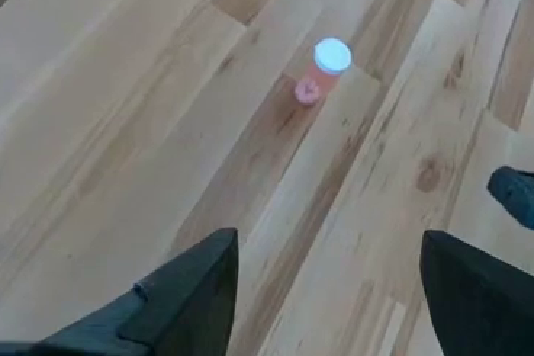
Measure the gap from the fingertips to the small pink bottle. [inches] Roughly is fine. 10 inches
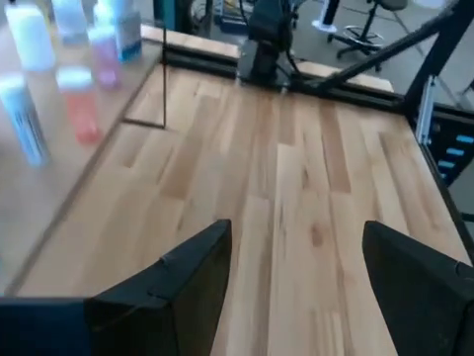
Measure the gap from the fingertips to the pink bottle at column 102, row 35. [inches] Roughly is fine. 13 inches
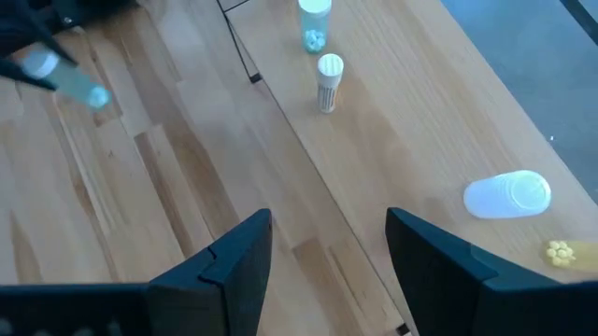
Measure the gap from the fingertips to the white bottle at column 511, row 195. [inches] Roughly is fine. 6 inches
